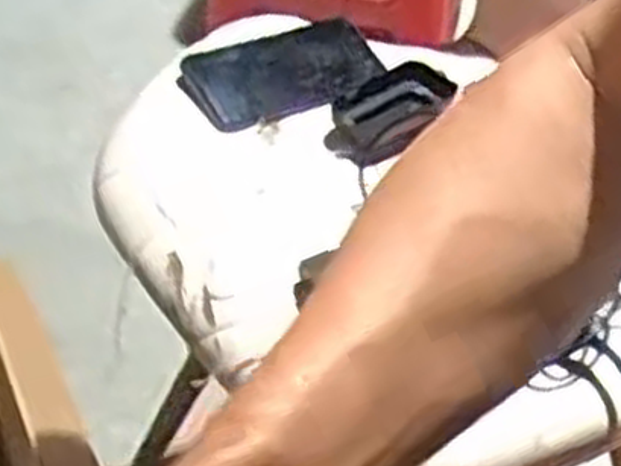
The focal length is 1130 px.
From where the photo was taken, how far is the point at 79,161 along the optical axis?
169.3cm

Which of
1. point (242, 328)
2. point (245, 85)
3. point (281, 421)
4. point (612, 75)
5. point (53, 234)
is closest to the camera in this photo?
point (281, 421)

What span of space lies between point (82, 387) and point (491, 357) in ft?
3.44

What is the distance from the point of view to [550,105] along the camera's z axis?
0.38m

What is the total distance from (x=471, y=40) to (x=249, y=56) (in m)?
0.20

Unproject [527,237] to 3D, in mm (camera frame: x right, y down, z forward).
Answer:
(72, 2, 371)

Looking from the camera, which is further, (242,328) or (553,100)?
(242,328)

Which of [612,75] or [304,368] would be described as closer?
[304,368]

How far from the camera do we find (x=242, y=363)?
70.3 centimetres

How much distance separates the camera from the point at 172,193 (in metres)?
0.79

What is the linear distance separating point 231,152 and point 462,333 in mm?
510

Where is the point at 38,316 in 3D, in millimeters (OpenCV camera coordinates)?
(-312, 96, 1316)

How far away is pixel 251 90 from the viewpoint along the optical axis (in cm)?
88.1

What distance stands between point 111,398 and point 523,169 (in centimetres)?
105.9

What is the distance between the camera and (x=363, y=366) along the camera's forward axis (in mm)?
342

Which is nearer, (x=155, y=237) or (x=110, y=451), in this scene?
(x=155, y=237)

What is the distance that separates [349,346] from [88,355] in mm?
1052

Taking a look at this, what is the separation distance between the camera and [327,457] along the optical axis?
1.084ft

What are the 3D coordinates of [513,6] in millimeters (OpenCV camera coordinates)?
(168, -187, 924)

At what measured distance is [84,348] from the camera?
135.1cm

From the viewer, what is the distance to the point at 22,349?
131.2 cm

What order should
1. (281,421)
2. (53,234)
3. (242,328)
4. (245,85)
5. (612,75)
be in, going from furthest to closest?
(53,234)
(245,85)
(242,328)
(612,75)
(281,421)

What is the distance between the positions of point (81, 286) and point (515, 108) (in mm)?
1024
